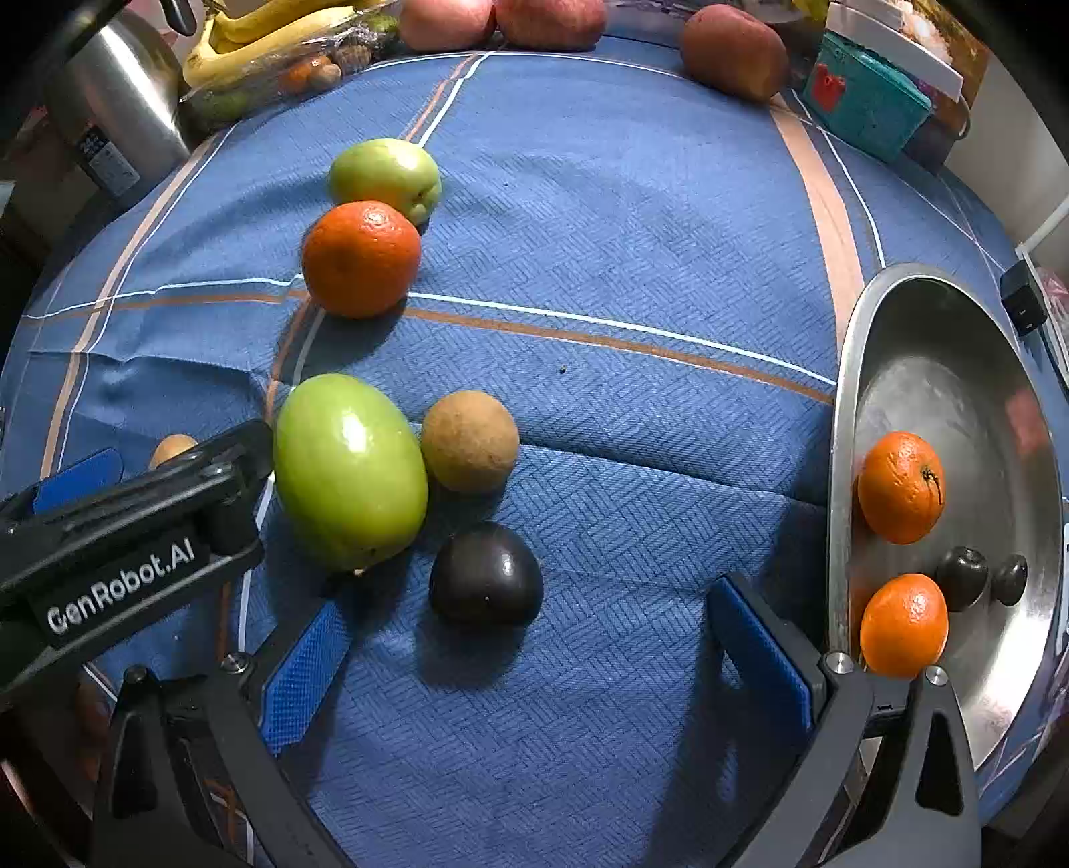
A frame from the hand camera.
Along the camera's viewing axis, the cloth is 5 in out.
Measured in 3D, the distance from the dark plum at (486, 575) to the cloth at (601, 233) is 5 in.
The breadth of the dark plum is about 1 in.
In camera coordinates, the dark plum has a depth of 4 in.
